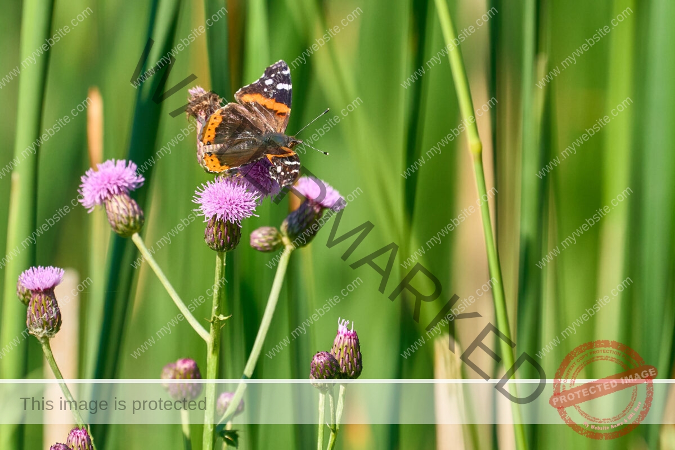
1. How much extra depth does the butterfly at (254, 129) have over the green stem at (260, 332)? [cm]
4.1
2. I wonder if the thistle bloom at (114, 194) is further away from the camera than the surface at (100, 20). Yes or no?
No
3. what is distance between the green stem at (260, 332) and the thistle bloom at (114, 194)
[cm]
6.5
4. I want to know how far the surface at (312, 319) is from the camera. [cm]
19.6
